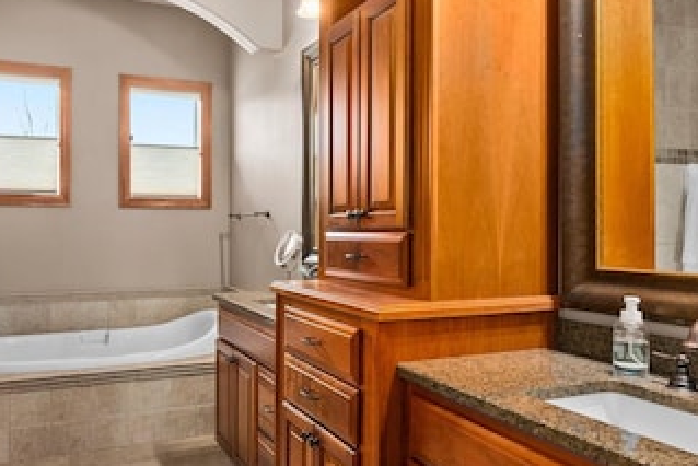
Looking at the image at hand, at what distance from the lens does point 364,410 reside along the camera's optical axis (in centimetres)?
151

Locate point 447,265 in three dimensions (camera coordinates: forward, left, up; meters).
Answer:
(1.60, -0.26, -0.09)

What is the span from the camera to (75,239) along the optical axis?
432 cm

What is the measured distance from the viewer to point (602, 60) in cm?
167

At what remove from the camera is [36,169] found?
422 centimetres

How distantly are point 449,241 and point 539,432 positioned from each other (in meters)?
0.63

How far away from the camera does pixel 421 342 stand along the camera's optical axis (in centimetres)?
154

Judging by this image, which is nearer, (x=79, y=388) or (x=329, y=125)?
(x=329, y=125)

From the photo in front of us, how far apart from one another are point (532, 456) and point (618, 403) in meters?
0.39

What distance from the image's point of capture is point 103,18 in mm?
4428

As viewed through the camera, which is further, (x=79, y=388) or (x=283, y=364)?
(x=79, y=388)

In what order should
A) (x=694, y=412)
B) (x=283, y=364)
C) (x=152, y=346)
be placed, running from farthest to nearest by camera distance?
(x=152, y=346)
(x=283, y=364)
(x=694, y=412)

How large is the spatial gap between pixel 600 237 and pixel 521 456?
76 cm

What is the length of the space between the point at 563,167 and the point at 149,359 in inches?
104

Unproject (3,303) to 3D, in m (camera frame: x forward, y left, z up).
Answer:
(3.98, 2.56, -0.52)

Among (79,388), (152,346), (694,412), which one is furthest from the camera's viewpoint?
(152,346)

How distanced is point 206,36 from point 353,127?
11.1 feet

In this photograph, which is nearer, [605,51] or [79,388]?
[605,51]

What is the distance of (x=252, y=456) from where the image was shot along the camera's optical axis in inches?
101

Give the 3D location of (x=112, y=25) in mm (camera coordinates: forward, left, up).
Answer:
(4457, 1913, 1663)

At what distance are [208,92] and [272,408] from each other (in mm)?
3267

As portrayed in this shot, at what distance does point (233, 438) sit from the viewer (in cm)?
280

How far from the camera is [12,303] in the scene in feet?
13.2
